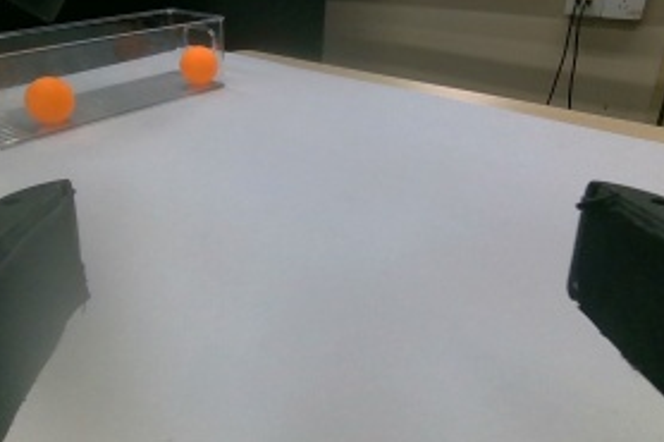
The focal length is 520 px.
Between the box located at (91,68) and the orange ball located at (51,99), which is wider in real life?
The box.
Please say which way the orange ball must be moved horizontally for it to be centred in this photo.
Right.
